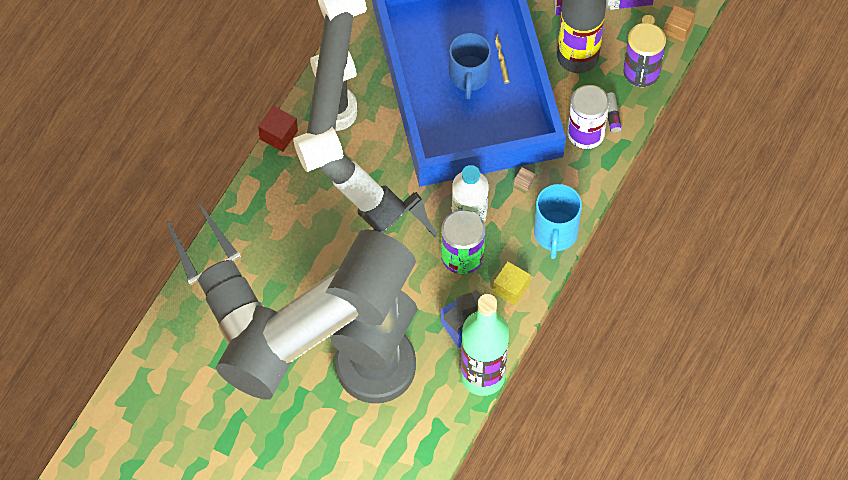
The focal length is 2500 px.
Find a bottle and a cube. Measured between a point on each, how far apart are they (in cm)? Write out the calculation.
Bottle: at (470, 192), depth ≈ 421.3 cm
Cube: at (511, 283), depth ≈ 423.2 cm
Offset across the image ≈ 16.9 cm
Depth offset = 423.2 - 421.3 = 1.9 cm
Total distance = √(offset across the image² + depth offset²) = √(16.9² + 1.9²) = 17.0 cm
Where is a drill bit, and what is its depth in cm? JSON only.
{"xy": [502, 61], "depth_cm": 445.3}
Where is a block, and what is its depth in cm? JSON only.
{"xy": [524, 179], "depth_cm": 433.8}
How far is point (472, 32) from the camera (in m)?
4.49
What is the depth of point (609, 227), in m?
5.27
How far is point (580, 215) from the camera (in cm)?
425.4
